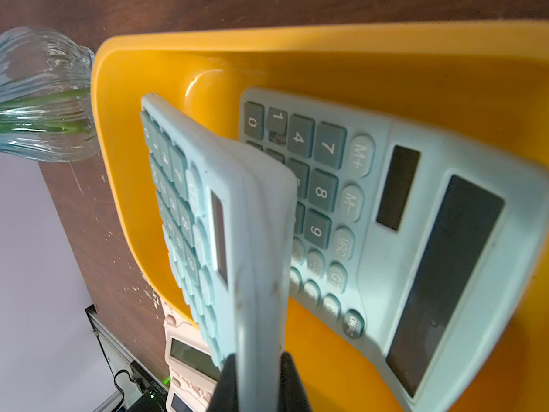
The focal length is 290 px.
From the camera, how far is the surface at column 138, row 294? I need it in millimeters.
Close to 438 mm.
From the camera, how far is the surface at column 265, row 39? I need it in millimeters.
Close to 89 mm.
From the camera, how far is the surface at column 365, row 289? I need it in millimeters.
Close to 146 mm.
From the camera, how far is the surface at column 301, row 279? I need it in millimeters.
Close to 179 mm.
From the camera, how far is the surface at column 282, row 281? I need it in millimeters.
Close to 70 mm.
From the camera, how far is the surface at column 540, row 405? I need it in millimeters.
Close to 109 mm.
